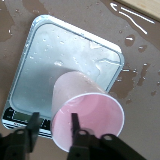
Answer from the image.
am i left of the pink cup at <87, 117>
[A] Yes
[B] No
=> A
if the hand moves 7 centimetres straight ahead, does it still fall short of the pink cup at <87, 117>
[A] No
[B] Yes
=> A
